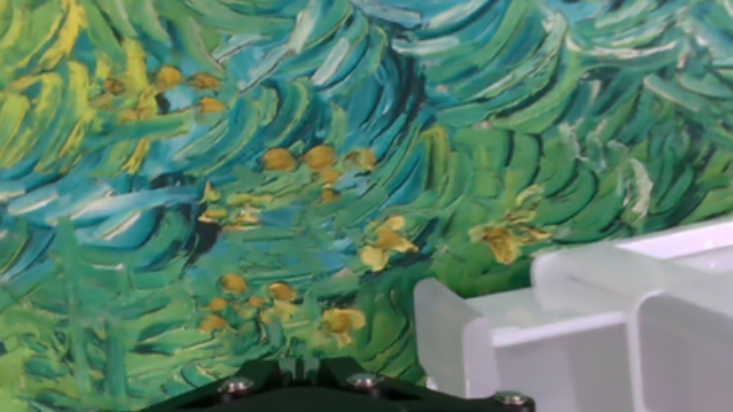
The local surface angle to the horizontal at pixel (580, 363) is 56 degrees.
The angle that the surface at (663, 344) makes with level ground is 89 degrees.
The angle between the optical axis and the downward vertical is 11 degrees.
